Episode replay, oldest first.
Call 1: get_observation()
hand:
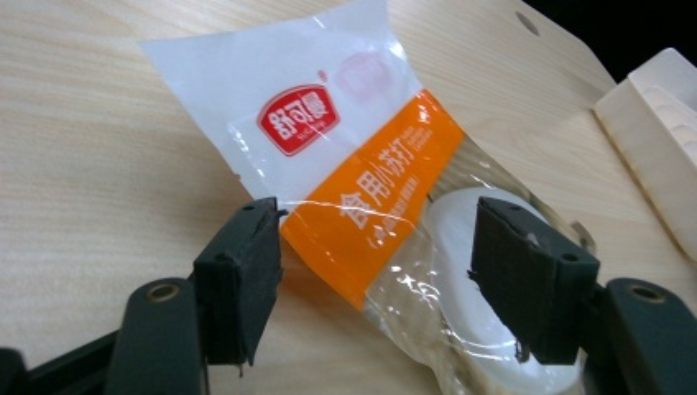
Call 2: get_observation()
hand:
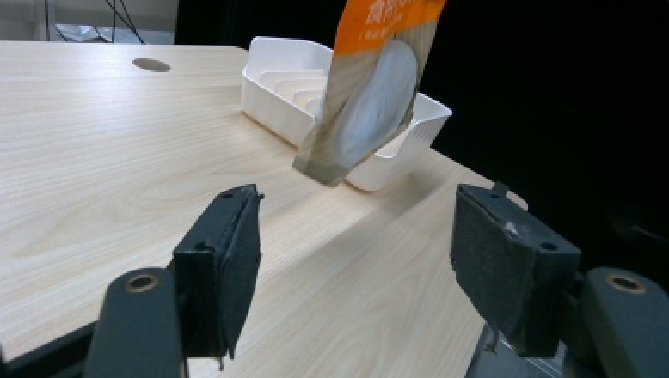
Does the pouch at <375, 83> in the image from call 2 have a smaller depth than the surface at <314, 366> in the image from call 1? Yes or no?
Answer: No
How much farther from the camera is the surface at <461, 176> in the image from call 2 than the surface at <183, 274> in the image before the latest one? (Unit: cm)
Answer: 42.4
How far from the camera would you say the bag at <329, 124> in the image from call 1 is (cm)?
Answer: 14.2
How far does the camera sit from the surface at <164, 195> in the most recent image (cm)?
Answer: 30.0
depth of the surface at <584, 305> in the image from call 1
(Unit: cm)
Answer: 6.9
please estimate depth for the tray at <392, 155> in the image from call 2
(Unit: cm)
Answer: 38.0
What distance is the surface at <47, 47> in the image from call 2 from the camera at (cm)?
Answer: 46.0
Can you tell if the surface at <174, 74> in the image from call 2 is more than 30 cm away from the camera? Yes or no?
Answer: Yes
